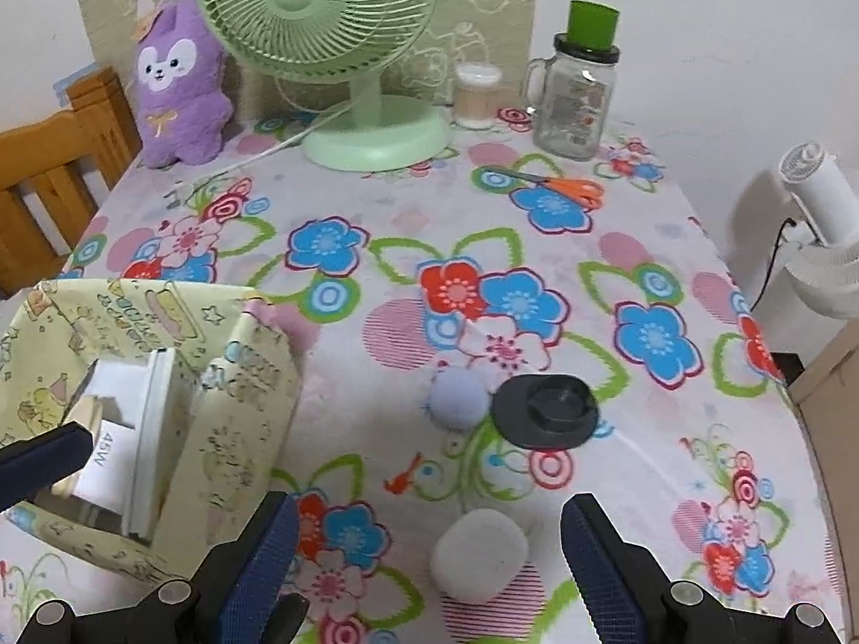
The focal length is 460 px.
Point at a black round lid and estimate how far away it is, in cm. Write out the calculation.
Pixel: (545, 411)
Edges: (543, 374), (543, 451)
Span in pixels = 451 - 374 = 77 px
Physical span: about 4.9 cm
Depth = focal length * physical span / span in pixels = 460 * 4.9 / 77 = 29.3 cm
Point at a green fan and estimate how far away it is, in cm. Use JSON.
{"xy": [321, 0], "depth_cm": 25.1}
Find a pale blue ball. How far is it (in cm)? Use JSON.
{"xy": [459, 398], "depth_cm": 29.1}
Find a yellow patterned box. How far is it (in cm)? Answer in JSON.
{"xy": [240, 439], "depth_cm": 21.2}
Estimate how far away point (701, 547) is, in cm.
24.4
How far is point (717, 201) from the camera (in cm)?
65.4
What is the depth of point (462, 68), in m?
0.45
